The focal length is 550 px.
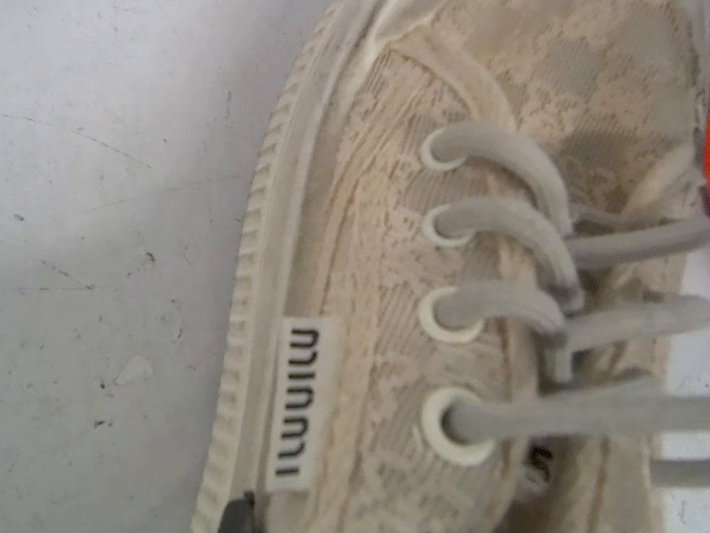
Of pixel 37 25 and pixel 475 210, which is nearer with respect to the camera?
pixel 475 210

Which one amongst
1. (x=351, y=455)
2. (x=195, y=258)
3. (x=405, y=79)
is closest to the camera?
(x=351, y=455)

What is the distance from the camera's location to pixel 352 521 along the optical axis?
0.075 m

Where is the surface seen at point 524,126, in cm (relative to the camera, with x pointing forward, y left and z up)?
(13.0, -3.6, 3.0)

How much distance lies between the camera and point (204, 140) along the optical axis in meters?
0.146

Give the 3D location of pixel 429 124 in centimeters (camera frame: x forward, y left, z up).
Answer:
(10.6, -1.3, 2.5)

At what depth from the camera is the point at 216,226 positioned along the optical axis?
0.145m

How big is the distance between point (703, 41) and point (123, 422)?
0.166 meters

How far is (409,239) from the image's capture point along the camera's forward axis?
0.096 metres

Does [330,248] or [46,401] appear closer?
[330,248]

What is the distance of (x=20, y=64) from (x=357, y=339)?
0.112 m

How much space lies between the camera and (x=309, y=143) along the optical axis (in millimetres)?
104

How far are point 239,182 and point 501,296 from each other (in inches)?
3.26

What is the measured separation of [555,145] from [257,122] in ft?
0.248

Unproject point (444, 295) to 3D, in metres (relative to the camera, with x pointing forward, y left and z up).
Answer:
(0.092, -0.013, -0.004)

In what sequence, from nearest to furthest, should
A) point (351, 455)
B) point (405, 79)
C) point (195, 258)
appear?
point (351, 455), point (405, 79), point (195, 258)

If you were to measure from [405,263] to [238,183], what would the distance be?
0.233 ft

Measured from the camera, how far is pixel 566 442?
0.101 m

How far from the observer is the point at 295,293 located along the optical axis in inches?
3.66

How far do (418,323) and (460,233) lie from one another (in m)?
0.017

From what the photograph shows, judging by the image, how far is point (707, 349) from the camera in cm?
21.5

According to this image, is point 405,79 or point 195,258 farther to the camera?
point 195,258

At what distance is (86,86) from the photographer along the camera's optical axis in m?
0.133
